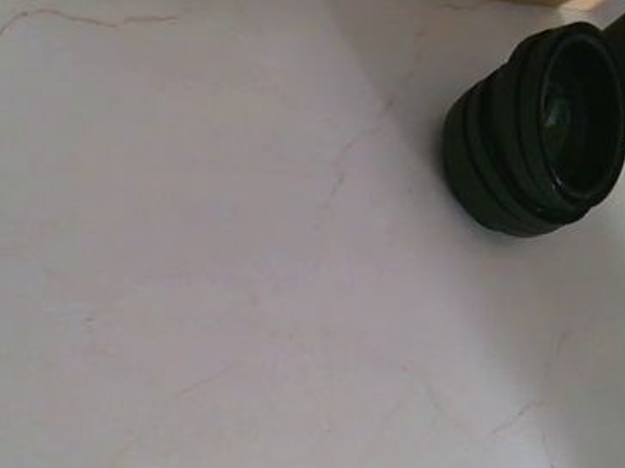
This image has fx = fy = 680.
Report the depth value at the spot at (598, 114). Round it.

0.37 metres

From the camera's point of view, is the spot at (505, 398) or the spot at (174, 253) farther away?

the spot at (505, 398)

depth from camera for the spot at (129, 284)
Round it.

0.26 metres

Of the two, the spot at (167, 461) and the spot at (336, 410), which is closest to the camera?

the spot at (167, 461)

Depth of the spot at (348, 255) from the viewer? Round it.

0.33 metres

